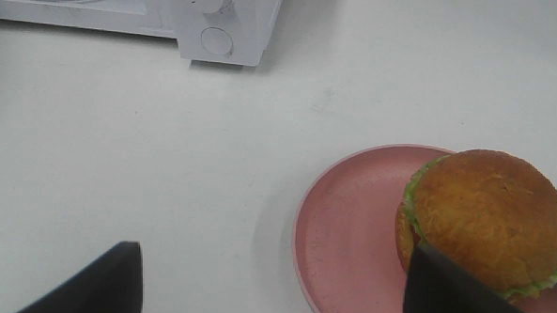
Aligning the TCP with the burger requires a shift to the right.
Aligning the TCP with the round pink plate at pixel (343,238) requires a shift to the right.
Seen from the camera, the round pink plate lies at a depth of 0.387 m.
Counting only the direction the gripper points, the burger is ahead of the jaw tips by 0.145 m.
